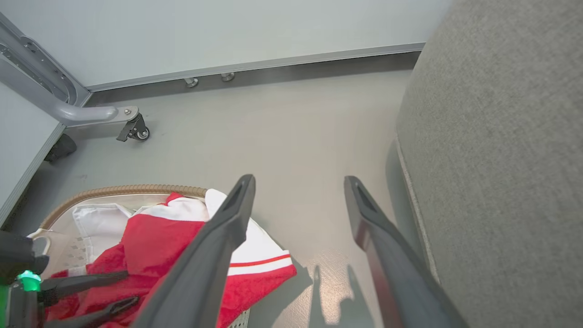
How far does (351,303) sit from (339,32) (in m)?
0.497

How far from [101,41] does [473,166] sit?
0.710 meters

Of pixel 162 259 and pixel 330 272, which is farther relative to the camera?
pixel 330 272

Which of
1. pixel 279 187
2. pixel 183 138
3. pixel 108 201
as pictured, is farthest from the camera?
pixel 183 138

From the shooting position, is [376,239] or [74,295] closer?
[376,239]

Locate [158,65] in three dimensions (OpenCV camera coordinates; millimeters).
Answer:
(-330, -240, 541)

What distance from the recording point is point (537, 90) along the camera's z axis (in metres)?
0.114

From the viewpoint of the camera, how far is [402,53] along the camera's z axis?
58.3 cm

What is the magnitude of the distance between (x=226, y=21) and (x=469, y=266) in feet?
1.763

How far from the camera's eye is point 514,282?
12.1 centimetres

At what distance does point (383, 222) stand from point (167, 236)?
0.269 metres

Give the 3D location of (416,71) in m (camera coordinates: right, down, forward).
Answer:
(0.141, -0.104, 0.251)

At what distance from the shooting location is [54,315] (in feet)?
0.769

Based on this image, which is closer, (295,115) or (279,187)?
(279,187)

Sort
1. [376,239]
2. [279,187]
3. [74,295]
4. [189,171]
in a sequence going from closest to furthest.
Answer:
[376,239] < [74,295] < [279,187] < [189,171]

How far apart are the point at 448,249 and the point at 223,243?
7.91 inches

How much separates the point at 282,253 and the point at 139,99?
68.6cm

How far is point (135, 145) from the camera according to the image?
56.0cm

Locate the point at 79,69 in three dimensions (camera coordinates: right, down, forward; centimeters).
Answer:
(-54.8, -24.2, 54.9)

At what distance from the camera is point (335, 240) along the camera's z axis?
1.193ft

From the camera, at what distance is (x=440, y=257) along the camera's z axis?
0.678 ft

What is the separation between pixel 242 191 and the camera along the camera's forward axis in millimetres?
95

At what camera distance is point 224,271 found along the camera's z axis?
7.3 cm
